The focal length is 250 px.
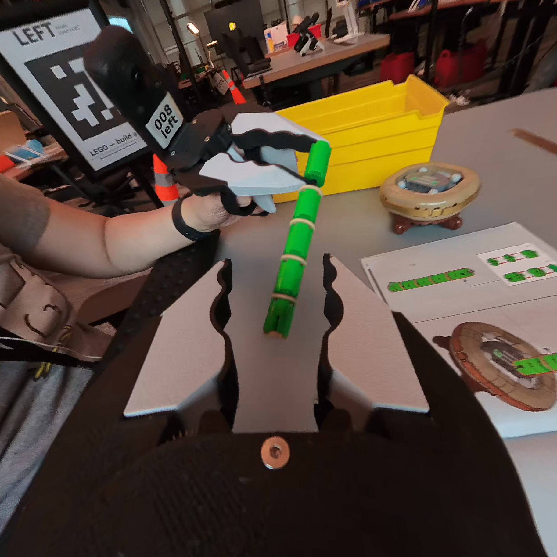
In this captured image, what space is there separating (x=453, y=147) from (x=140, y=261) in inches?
22.36

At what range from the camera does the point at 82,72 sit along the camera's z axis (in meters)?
0.564

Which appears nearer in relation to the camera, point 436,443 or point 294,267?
point 436,443

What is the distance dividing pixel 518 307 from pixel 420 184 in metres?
0.159

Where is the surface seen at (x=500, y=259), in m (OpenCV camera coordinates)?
(0.226, -0.020, 0.249)

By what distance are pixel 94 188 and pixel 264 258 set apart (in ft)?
7.172

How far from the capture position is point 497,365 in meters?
0.176

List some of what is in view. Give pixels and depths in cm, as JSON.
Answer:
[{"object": "yellow bin", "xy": [367, 131], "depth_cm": 34.1}, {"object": "stalk", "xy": [296, 242], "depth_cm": 15.6}]

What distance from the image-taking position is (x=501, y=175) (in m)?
0.347

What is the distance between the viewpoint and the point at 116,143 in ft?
2.162

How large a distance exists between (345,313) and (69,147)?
810mm

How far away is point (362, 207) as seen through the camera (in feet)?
1.237

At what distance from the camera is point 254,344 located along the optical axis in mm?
252

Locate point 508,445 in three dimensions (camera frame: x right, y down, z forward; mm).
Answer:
(142, 104, 150)

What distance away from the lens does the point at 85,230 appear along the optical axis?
36.6 cm

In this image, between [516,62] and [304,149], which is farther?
[516,62]

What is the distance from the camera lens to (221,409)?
0.209 meters

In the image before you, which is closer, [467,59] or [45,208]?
[45,208]
